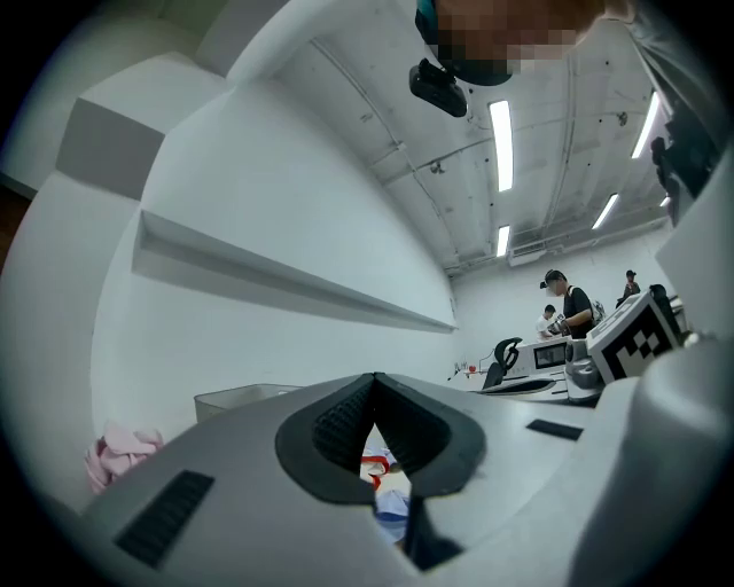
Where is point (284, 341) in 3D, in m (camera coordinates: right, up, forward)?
(-0.375, -0.225, 0.704)

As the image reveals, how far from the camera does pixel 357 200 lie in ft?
4.175

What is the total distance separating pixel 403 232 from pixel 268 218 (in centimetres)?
157.5

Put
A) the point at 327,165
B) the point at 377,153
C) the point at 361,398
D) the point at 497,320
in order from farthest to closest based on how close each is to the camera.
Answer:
the point at 497,320, the point at 377,153, the point at 327,165, the point at 361,398

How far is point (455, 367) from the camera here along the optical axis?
107.56 inches

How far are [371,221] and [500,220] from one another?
99.49 inches

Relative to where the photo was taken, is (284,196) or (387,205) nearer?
(284,196)

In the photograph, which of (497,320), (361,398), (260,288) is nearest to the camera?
(361,398)

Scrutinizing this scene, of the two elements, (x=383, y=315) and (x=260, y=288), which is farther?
(x=383, y=315)

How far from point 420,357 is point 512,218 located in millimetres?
2803

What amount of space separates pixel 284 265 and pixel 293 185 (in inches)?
18.19

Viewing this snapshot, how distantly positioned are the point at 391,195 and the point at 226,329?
2.095m

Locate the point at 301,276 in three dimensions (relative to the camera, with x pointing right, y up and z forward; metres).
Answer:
(-0.316, 0.063, 0.764)

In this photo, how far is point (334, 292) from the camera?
980 millimetres

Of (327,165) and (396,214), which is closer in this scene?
(327,165)

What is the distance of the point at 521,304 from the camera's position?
9.505 feet

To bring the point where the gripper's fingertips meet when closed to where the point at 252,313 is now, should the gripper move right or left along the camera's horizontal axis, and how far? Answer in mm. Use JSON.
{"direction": "left", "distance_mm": 480}

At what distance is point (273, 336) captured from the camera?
2.189 feet

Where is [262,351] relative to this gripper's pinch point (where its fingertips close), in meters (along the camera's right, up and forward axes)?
(-0.444, -0.195, 0.503)

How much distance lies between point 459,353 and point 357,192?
10.859ft

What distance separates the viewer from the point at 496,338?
3.030 m

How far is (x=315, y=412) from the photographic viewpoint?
0.206ft

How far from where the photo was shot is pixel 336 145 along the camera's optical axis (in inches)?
48.97

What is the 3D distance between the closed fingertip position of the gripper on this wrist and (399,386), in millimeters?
25

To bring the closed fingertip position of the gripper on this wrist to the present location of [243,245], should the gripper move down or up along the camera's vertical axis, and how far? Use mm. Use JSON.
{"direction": "up", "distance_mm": 213}

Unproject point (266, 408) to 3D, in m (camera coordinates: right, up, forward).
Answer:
(-0.046, -0.053, 0.061)

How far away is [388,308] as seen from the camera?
4.665ft
